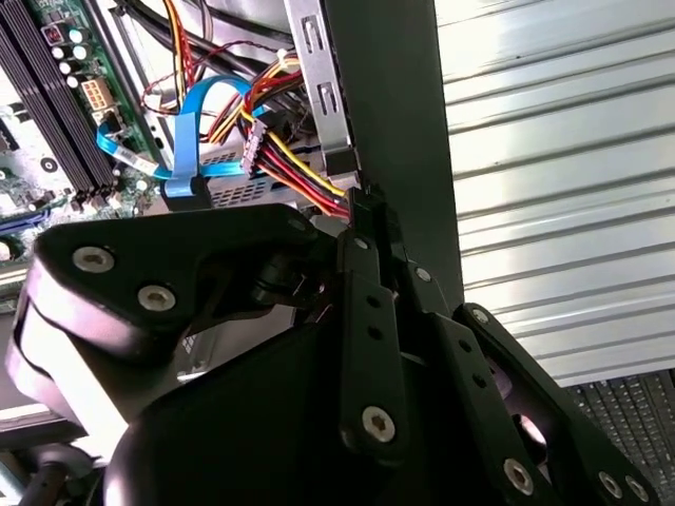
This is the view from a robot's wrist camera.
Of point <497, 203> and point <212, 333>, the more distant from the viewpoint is point <497, 203>.
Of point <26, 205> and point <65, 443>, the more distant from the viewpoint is point <65, 443>.
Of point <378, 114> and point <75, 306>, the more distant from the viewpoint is point <378, 114>.
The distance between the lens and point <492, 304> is 42.8 cm.
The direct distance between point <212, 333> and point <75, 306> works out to 23.6 cm.
